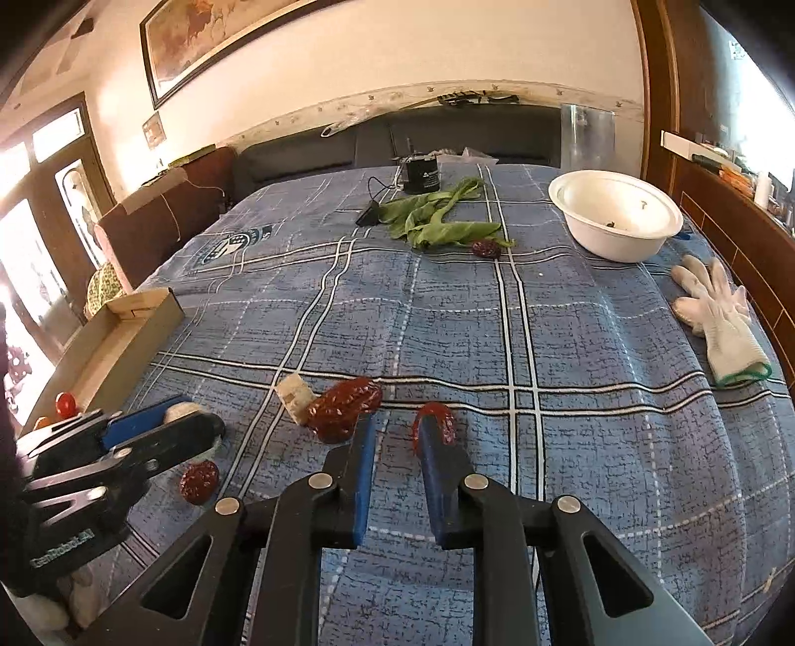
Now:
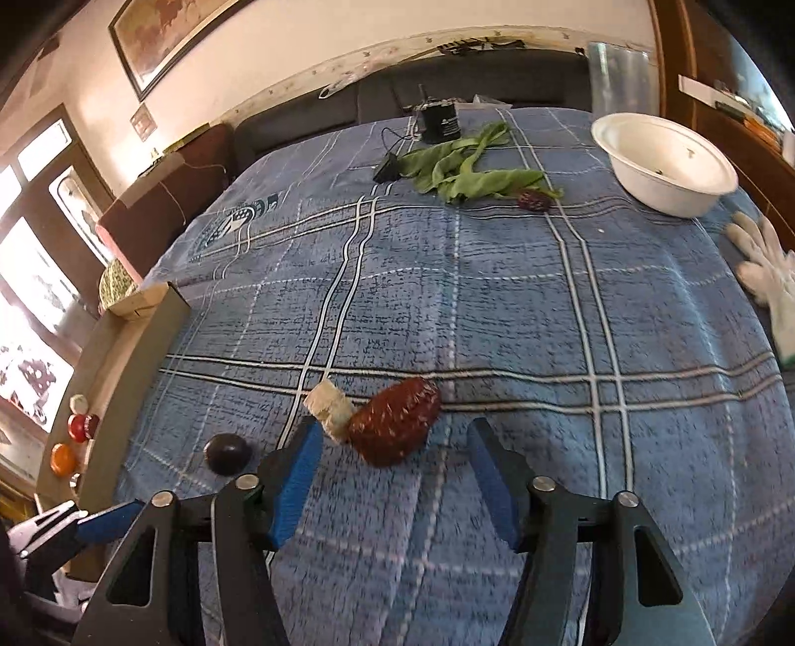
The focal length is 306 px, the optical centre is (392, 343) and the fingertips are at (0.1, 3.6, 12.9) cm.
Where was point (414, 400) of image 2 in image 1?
[359, 391]
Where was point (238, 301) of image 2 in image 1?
[228, 313]
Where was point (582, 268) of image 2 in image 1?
[516, 304]
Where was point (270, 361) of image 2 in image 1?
[250, 363]
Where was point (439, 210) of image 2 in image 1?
[404, 254]
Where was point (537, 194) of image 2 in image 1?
[490, 243]
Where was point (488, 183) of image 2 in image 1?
[450, 232]
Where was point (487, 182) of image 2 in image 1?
[449, 232]
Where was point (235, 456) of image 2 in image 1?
[211, 430]
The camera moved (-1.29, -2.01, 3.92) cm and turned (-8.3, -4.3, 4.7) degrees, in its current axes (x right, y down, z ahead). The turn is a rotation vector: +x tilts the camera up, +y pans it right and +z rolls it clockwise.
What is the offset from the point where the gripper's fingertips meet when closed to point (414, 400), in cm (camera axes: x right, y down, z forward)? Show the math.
Same point in image 1: (359, 391)
Lens distortion: small
With the camera's turn undone = (359, 391) rotated by (8.3, 4.3, -4.7) degrees = (385, 348)
Shift in y = 348 - 400 = -52 px
Pixels from centre = 348 - 343 = 5 px
Depth = (focal length * move down - pixels from centre * move ahead) / shift = (306 * (-2.01) - 5 * 3.92) / (-52) = (-615.06 - 19.6) / (-52) = -634.66 / (-52) = 12.2 cm
Right of the camera = (x - centre x) * depth / focal length = (414 - 392) * 12.2 / 306 = 0.9 cm
Down from the camera = (y - centre y) * depth / focal length = (400 - 343) * 12.2 / 306 = 2.3 cm
From the fingertips = (right, down, depth) - fingertips = (0.9, 2.3, 12.2) - (0.1, 3.6, 12.9) = (0.8, -1.3, -0.7) cm
Is that point where the fingertips would close? maybe
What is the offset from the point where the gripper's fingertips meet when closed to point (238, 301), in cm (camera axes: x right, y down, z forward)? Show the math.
Same point in image 1: (228, 313)
Lens distortion: too large to triangulate
Depth ~ 23.3 cm
Right of the camera ~ -13.0 cm
Down from the camera ~ -3.5 cm
From the fingertips = (right, down, depth) - fingertips = (-13.0, -3.5, 23.3) - (0.1, 3.6, 12.9) = (-13.1, -7.1, 10.4) cm
Is that point where the fingertips would close? no
